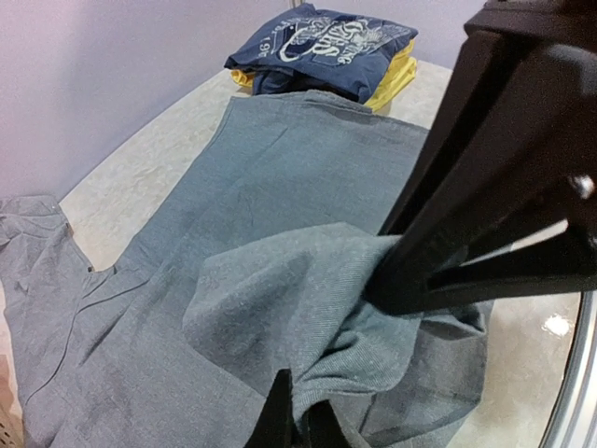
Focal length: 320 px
What's the straight distance from pixel column 195, row 75 over to pixel column 509, row 254, in inches? Digits only. 25.6
how far pixel column 296, row 206 from pixel column 52, row 16
Measure in inches. Digits only. 18.2
Which one's further back, pixel column 413, row 266 or pixel column 296, row 206? pixel column 296, row 206
